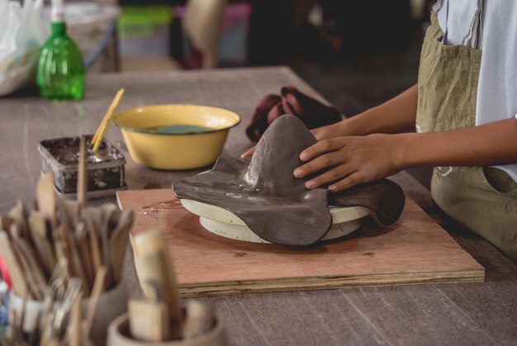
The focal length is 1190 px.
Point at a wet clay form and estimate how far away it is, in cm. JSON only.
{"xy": [283, 191], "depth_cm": 183.6}
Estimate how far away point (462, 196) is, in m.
1.99
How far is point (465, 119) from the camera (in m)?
1.98
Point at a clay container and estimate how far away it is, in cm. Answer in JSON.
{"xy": [96, 167], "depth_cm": 202.9}
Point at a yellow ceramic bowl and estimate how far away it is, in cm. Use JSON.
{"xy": [175, 142], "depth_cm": 214.4}
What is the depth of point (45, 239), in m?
1.39
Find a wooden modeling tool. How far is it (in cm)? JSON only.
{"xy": [163, 262], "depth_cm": 131.3}
